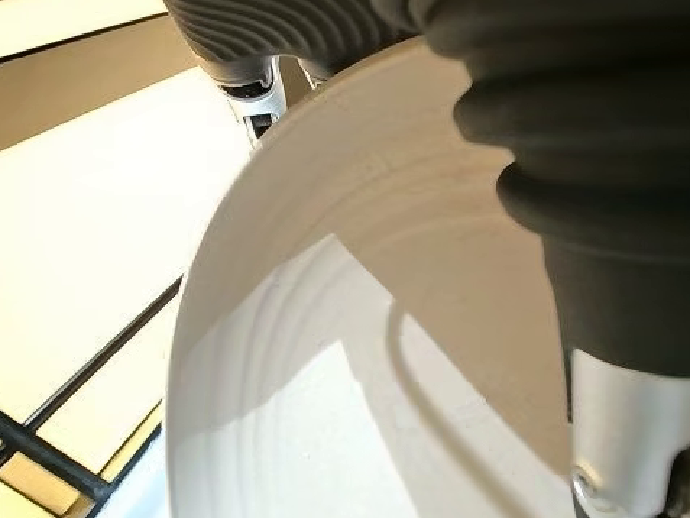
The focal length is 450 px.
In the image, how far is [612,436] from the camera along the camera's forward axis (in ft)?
0.21

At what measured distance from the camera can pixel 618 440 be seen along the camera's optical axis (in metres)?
0.07

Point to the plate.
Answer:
(323, 469)

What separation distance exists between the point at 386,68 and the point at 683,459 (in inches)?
3.19

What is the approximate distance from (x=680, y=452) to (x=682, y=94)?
0.165ft

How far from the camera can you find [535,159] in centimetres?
5.5

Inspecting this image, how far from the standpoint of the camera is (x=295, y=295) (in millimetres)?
128

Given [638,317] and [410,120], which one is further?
[410,120]

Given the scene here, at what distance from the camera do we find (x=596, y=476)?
70 mm

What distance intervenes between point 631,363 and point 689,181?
0.02 meters

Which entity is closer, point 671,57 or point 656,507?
point 671,57

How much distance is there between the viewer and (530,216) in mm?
59

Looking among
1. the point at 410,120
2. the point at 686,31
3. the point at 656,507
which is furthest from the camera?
the point at 410,120

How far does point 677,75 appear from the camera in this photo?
45mm

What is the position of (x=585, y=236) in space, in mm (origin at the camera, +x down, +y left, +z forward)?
(-3, -29, 53)

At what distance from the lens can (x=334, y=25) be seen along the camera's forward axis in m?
0.09

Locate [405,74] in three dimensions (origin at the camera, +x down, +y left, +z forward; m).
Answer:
(-0.034, -0.011, 0.087)

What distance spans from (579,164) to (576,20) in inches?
0.57
